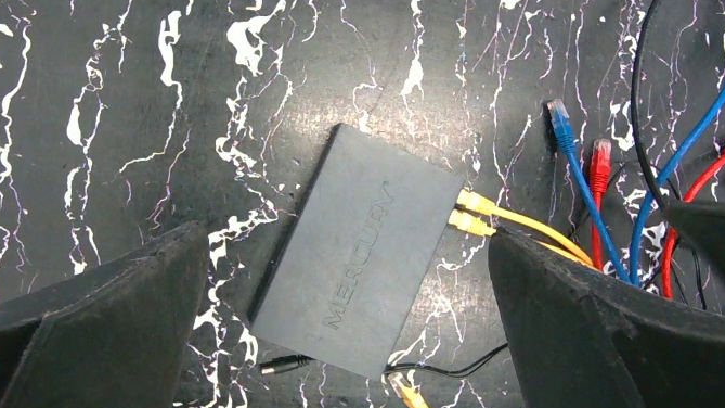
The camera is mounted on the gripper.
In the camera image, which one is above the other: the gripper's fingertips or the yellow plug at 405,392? the gripper's fingertips
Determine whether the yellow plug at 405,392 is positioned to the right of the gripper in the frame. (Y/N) Y
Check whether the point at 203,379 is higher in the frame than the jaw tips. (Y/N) N
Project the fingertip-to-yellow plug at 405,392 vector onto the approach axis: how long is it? 0.018 m
